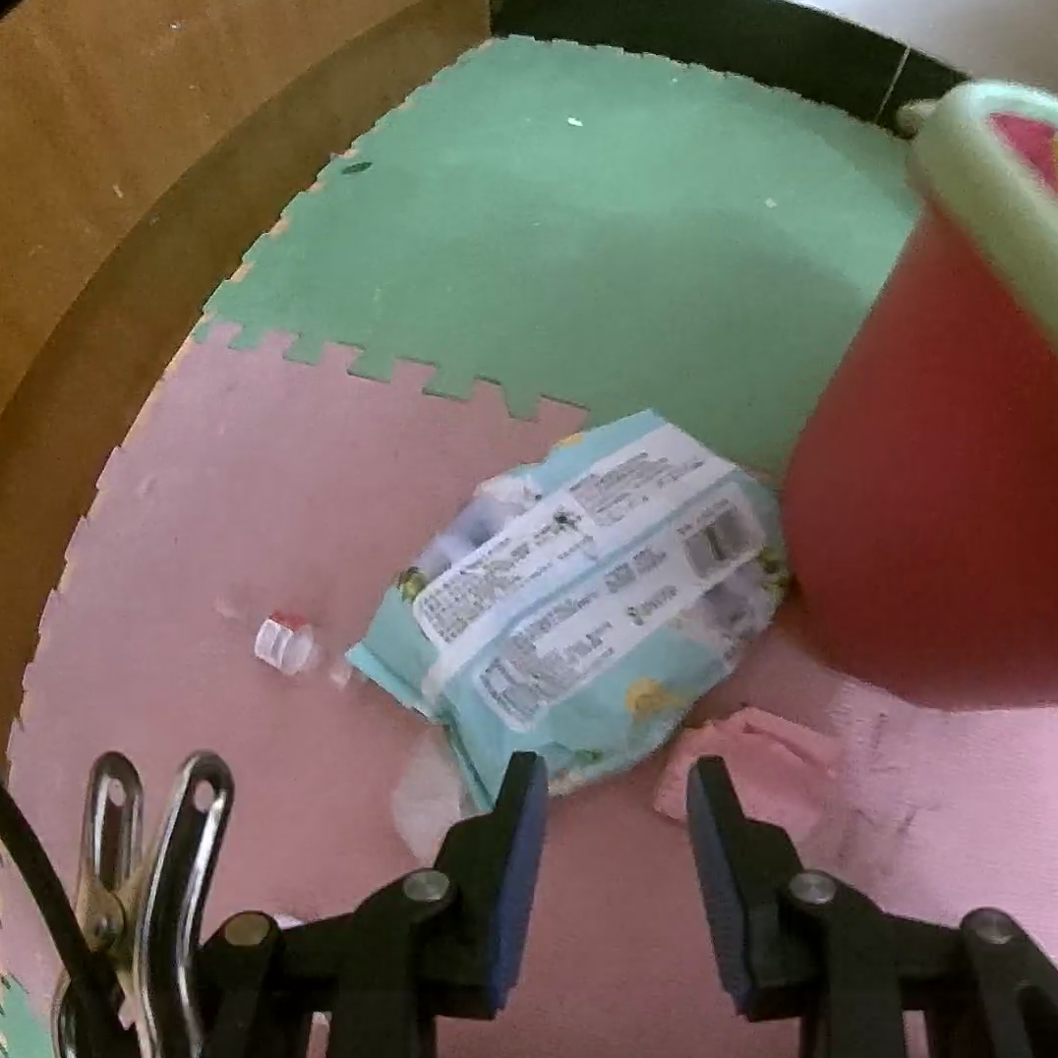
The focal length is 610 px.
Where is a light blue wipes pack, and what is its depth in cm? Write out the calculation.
Pixel: (612, 577)
Endpoints: (469, 503), (687, 708)
Size in the image = sqrt((687 - 469)^2 + (708 - 503)^2) = 299 px
True size: about 13.5 cm
Depth = focal length * true size / size in the image = 610 * 13.5 / 299 = 27.5 cm
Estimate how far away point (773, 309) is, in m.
0.371
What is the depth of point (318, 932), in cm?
7.2
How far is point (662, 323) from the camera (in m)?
0.360
